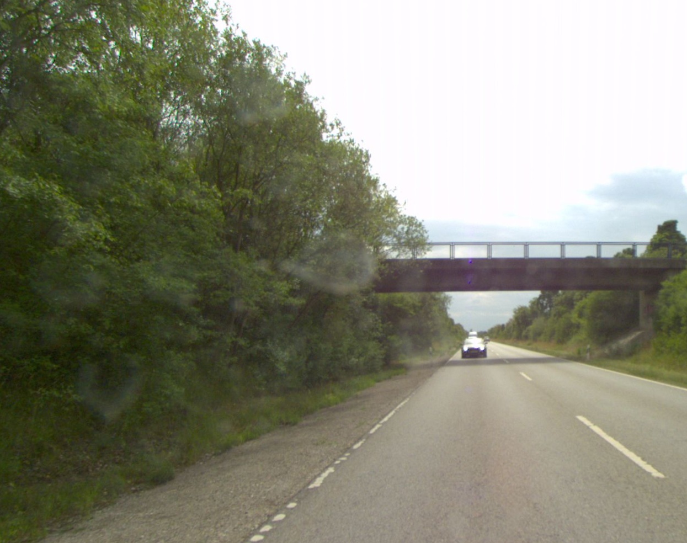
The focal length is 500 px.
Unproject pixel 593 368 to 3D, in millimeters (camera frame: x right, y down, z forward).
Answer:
(11348, 4291, 20611)

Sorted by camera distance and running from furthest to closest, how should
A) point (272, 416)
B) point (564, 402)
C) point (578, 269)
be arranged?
1. point (578, 269)
2. point (272, 416)
3. point (564, 402)

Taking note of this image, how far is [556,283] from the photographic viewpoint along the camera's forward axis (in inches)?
1249

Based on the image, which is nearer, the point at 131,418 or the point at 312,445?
the point at 312,445

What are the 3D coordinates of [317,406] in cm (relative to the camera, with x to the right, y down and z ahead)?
(-57, 353, 1338)

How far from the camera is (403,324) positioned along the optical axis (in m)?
43.5

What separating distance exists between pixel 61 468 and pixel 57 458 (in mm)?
254

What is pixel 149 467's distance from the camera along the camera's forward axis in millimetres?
8244

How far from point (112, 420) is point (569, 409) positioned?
27.9 feet

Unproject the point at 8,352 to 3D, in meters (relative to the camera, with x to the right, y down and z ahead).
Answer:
(-4.58, 1.25, 8.52)

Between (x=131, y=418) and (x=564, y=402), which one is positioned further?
(x=564, y=402)

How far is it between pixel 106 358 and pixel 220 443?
7.71 ft

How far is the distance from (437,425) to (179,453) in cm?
441

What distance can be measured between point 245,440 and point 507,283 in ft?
86.3

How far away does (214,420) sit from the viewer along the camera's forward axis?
11417 mm

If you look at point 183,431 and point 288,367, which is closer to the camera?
point 183,431

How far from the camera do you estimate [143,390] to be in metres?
10.1

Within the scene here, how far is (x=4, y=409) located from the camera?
824cm

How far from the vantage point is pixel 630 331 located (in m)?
35.3

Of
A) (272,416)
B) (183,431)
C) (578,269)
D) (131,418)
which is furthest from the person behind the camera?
(578,269)

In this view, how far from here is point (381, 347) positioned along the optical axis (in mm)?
25574

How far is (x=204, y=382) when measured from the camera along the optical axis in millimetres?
12945

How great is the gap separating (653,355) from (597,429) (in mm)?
19113
